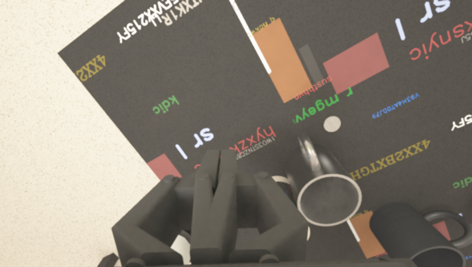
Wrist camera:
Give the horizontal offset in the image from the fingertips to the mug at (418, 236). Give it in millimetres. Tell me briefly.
For the mug at (418, 236): 244 millimetres to the right.
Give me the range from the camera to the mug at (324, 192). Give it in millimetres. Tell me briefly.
Approximately 315 millimetres.
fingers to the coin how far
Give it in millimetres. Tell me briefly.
Approximately 222 millimetres.
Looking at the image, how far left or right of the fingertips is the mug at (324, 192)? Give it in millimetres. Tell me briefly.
133 millimetres to the right.
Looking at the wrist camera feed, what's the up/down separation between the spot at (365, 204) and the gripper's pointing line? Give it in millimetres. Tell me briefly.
Estimate: 159 millimetres down.
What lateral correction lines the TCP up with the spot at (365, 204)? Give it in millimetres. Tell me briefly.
Estimate: 212 millimetres to the right.
